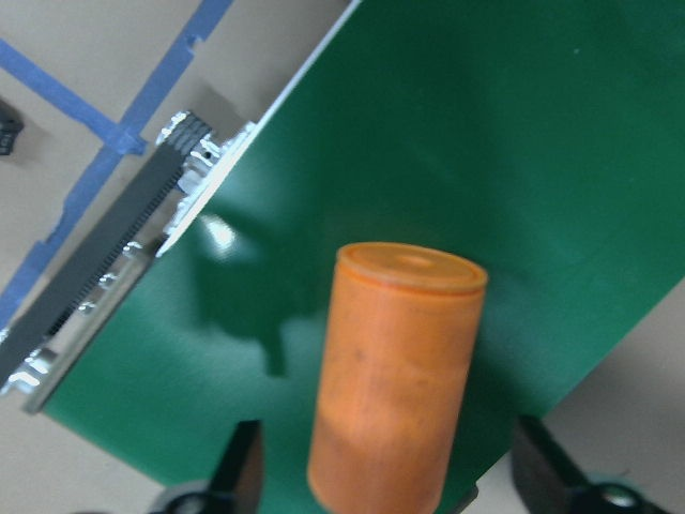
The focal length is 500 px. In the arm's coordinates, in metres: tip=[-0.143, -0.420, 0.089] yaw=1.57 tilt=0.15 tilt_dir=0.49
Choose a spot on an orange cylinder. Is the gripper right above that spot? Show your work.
Orange cylinder: at (396, 376)
Going straight down, the gripper lands at: (383, 437)
Offset right in the picture ≈ 0.003 m
Offset up in the picture ≈ 0.026 m
Picture right, in the arm's axes = (cos(yaw), sin(yaw)) = (cos(1.57), sin(1.57)) = (0.001, 1.000)
Picture up, in the arm's axes = (-sin(yaw), cos(yaw)) = (-1.000, 0.001)
Move = offset right × picture right + offset up × picture up = 0.003 × (0.001, 1.000) + 0.026 × (-1.000, 0.001) = (-0.026, 0.003) m
Goal = tip + move = (-0.143, -0.420) + (-0.026, 0.003) = (-0.169, -0.417) m
Length of the move = √((-0.026)² + 0.003²) = 0.026 m
Lined up (within 0.02 m)? 0.026 ≥ 0.02, so no
